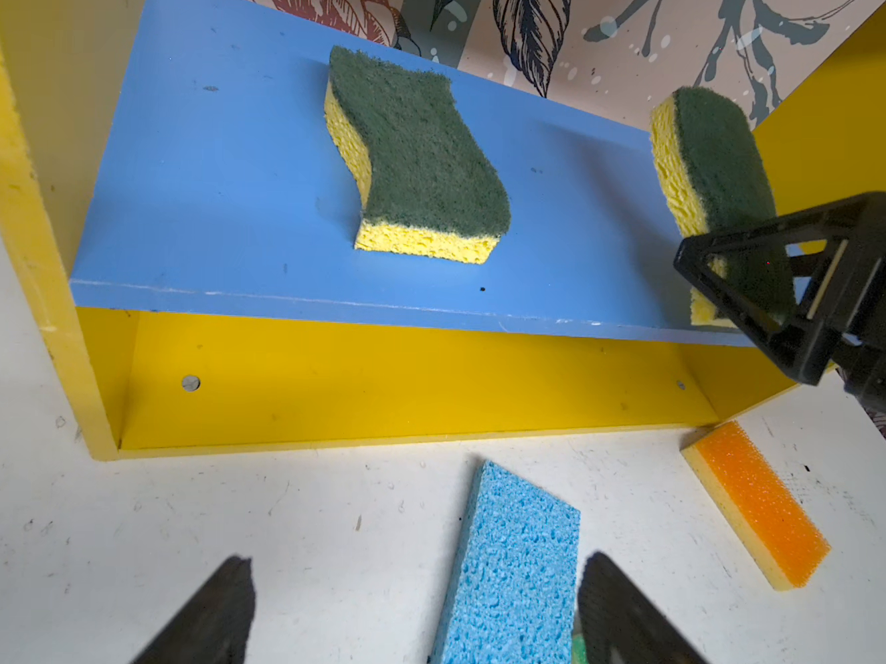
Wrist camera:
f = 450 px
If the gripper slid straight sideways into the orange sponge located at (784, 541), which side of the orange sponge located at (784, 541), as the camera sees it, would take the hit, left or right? left
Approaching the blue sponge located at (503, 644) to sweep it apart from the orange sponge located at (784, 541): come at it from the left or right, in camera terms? right
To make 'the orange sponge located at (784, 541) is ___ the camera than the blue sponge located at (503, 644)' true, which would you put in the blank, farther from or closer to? farther from
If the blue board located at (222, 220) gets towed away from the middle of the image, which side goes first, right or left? left
